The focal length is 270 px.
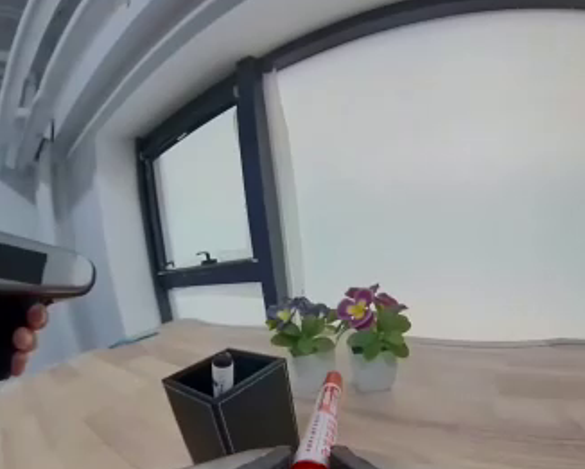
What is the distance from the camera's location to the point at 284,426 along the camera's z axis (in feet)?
0.69

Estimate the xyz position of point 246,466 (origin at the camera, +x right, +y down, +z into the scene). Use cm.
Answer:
(-1.7, 7.5, 6.7)

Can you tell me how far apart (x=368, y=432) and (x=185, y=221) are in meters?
1.45

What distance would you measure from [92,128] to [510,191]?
2.05 m

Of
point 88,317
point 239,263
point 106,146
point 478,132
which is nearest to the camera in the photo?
point 478,132

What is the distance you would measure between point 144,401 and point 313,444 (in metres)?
0.44

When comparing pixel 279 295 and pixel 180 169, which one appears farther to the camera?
pixel 180 169

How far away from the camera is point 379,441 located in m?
0.22

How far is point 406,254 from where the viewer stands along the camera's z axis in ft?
2.86

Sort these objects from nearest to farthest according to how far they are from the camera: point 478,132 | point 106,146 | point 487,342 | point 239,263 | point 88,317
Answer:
point 487,342 → point 478,132 → point 239,263 → point 106,146 → point 88,317

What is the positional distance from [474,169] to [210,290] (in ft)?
4.12

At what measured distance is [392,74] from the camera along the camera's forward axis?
895 millimetres

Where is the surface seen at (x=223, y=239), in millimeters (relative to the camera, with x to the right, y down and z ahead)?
(-339, 19, 1338)

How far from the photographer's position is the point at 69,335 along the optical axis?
5.609 ft

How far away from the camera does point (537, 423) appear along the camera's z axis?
18.5 centimetres

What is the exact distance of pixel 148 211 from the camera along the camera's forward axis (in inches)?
63.01

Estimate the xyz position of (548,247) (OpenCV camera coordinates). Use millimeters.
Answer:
(748, -15, 623)

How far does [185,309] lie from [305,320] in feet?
4.51

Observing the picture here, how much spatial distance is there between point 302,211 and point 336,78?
0.52 meters

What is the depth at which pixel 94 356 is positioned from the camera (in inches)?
26.27

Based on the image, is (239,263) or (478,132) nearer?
(478,132)

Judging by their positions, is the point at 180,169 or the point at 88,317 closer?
the point at 180,169

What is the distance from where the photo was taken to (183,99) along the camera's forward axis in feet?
4.43
